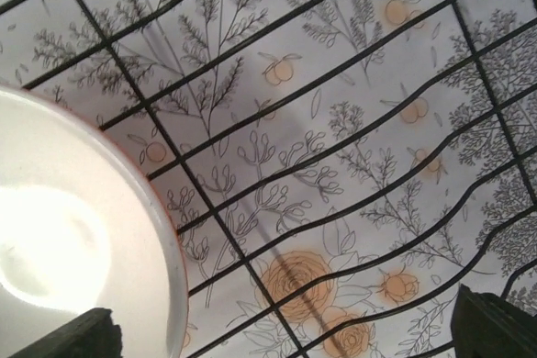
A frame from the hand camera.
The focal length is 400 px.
> Hooking the white bowl seen at (30, 234) and towing it rightward across the picture would take it which way, toward the centre or away from the centre?
toward the centre
> When the white bowl seen at (30, 234) is dragged toward the photo's centre, which side of it leads, left or right?
right
